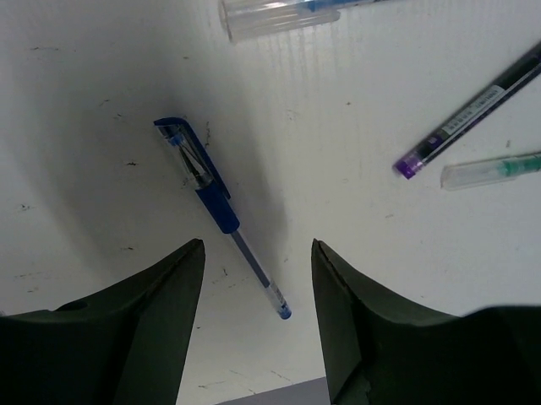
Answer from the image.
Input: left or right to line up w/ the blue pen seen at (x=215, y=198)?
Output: left
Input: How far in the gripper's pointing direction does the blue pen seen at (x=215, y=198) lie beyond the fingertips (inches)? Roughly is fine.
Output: 1 inch
